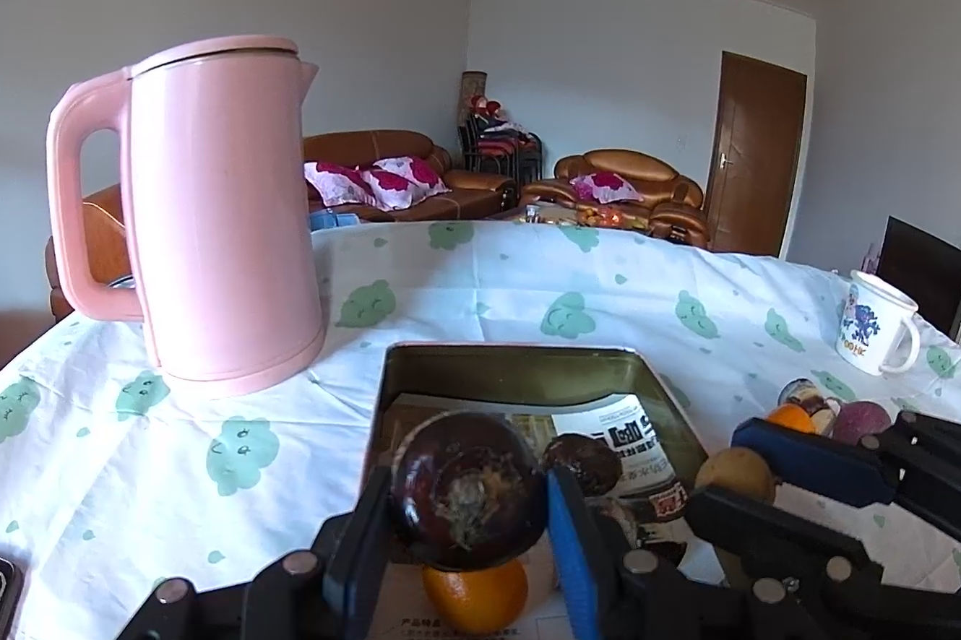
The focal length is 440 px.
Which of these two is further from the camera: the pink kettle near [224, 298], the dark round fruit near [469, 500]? The pink kettle
